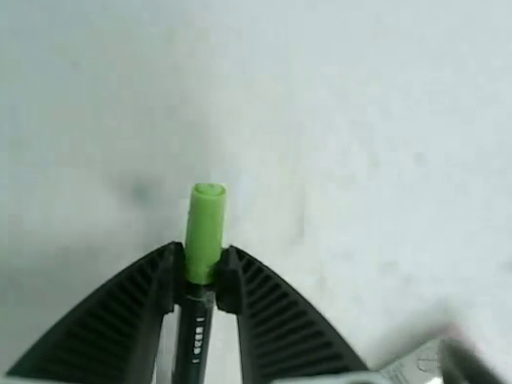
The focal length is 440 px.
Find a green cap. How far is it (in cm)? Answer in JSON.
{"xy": [207, 220], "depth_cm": 12.8}
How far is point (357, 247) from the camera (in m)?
0.161
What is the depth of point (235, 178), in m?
0.157
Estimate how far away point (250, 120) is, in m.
0.152
